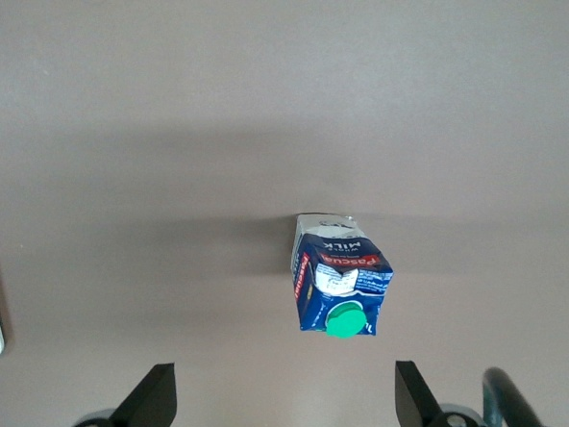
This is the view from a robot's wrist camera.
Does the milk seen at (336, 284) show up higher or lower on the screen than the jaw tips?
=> The milk seen at (336, 284) is higher in the shot.
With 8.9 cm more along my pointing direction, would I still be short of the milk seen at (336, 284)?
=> Yes
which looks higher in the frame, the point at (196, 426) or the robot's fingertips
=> The robot's fingertips are higher in the frame.
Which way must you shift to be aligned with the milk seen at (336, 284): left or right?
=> For the milk seen at (336, 284), it's right.
